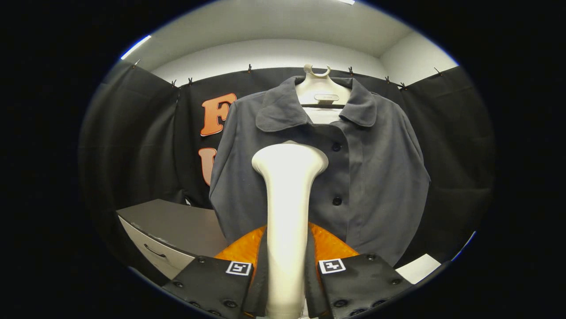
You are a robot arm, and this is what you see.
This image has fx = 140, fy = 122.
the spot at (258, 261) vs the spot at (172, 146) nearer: the spot at (258, 261)
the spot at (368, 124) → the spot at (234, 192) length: 26.2 cm
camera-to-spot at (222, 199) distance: 19.3 cm
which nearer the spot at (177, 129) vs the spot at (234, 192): the spot at (234, 192)
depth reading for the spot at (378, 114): 22.2 cm
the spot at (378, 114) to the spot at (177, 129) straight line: 125.4 cm
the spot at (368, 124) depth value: 21.2 cm
